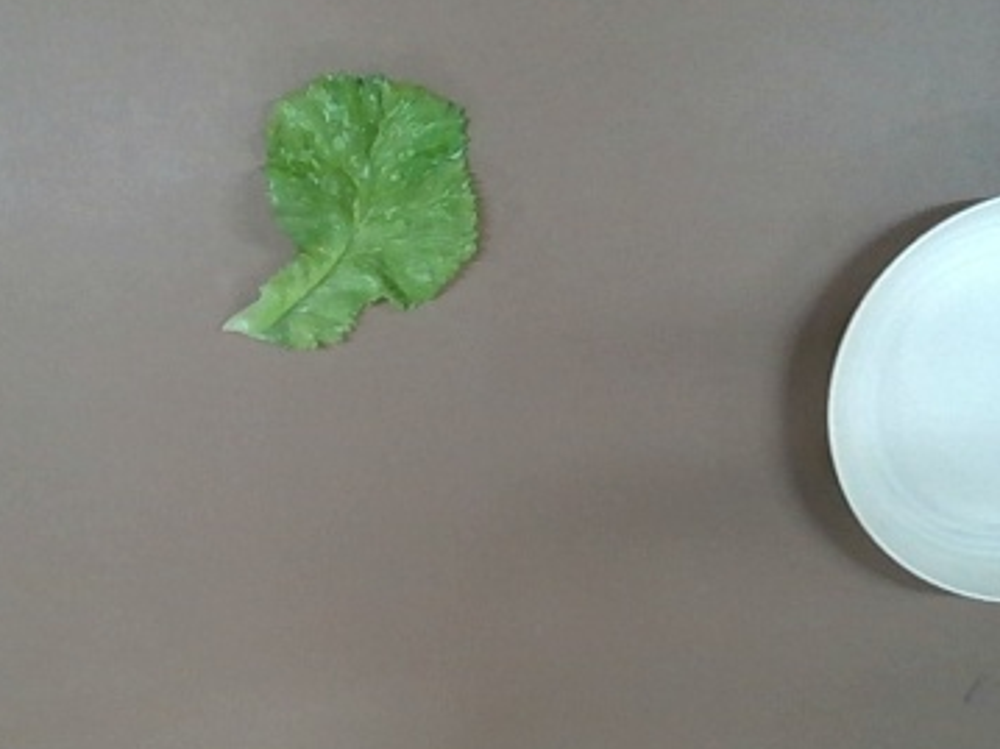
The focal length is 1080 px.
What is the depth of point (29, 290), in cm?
61.4
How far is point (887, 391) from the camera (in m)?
0.598
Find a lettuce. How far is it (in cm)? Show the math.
Position in the image: (371, 190)
Endpoints: (341, 338), (393, 82)
Size in the image = sqrt((393 - 341)^2 + (338 - 82)^2) = 261 px
True size ≈ 14.2 cm
Depth = focal length * true size / size in the image = 1080 * 14.2 / 261 = 58.8 cm
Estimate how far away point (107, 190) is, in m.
0.602
